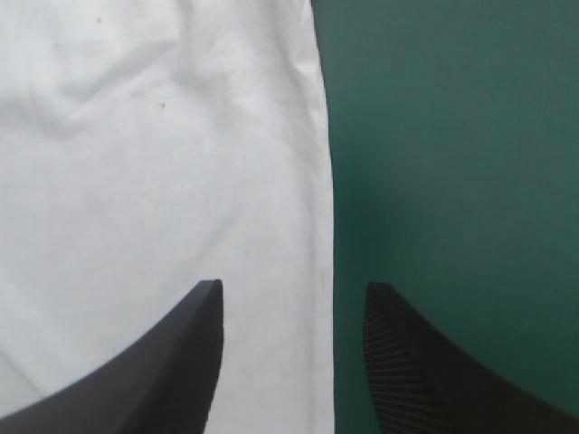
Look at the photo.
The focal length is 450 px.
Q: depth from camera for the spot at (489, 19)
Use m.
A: 0.219 m
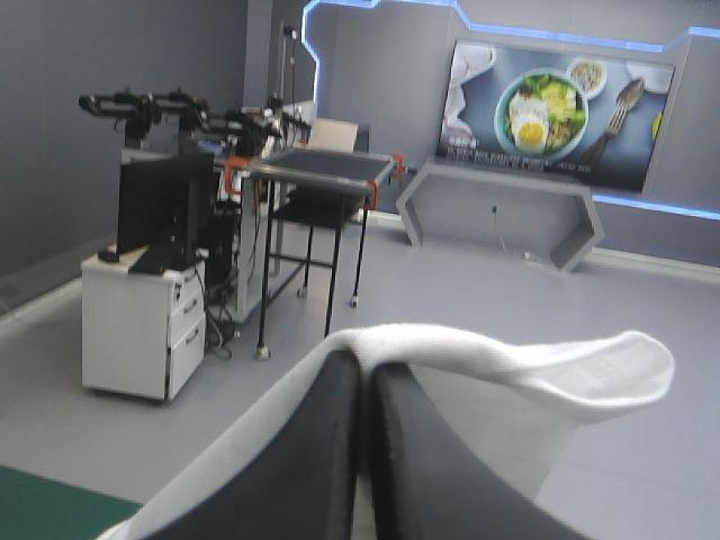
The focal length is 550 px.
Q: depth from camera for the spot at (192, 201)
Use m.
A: 2.293 m
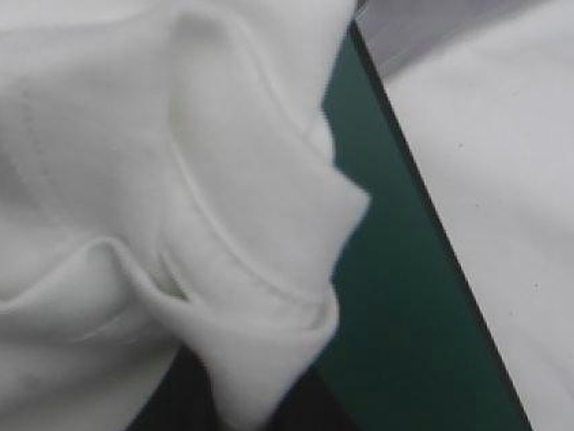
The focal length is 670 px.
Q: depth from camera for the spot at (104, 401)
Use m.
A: 0.121 m
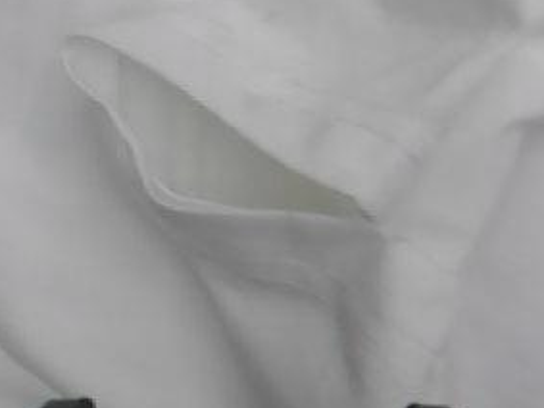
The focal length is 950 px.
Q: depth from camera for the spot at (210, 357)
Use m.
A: 0.226 m
